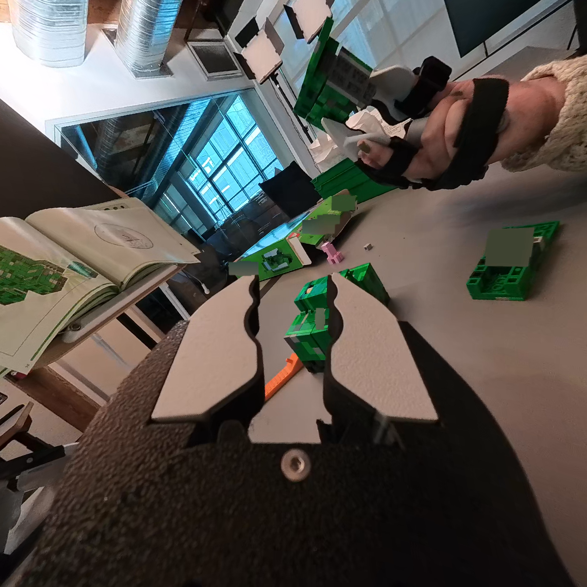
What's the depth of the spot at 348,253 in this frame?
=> The depth is 452mm.
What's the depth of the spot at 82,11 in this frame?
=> The depth is 1912mm.
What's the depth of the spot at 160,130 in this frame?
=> The depth is 4256mm.
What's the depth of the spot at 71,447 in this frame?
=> The depth is 351mm.
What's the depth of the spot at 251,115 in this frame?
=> The depth is 4049mm.
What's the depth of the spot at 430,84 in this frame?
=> The depth is 218mm.
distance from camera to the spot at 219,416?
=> 64mm or so.
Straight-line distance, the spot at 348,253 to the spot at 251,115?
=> Approximately 4661mm.
